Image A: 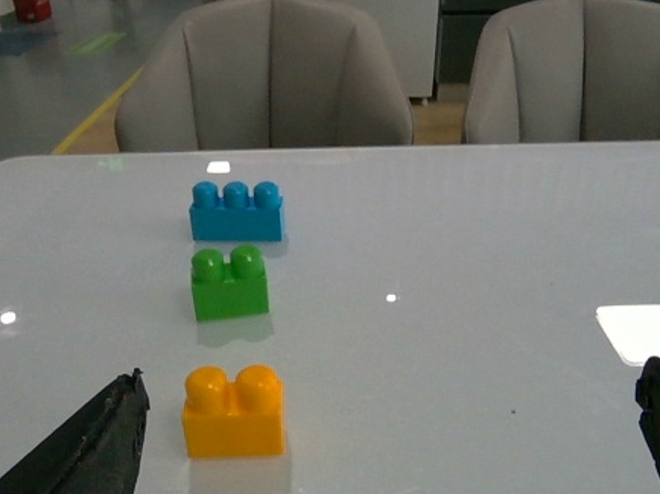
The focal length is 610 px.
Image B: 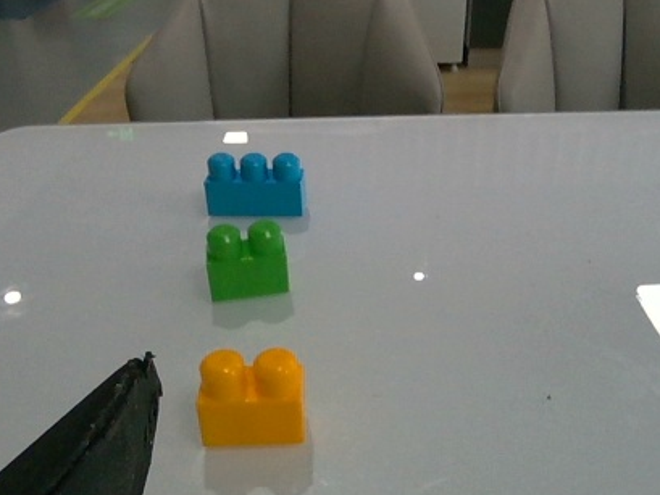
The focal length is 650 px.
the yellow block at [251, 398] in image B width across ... 6.3 centimetres
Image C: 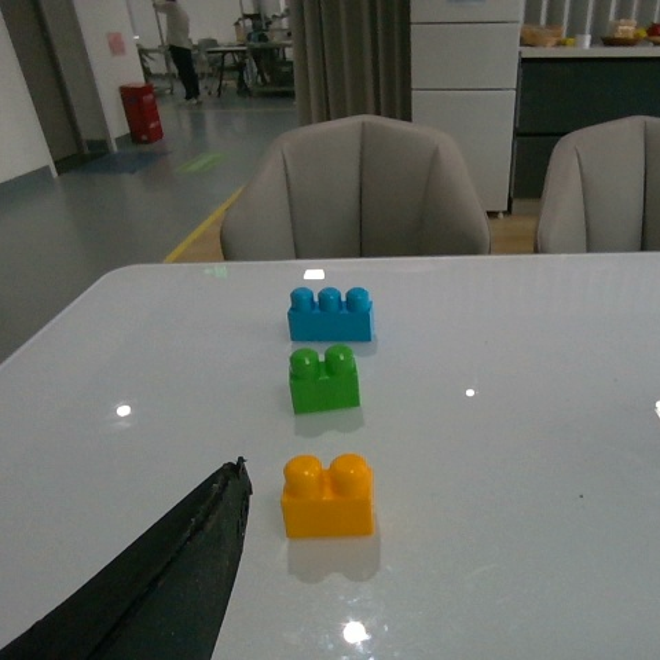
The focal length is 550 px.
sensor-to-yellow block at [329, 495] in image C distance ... 37.8 centimetres
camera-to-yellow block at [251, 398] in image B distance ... 37.8 centimetres
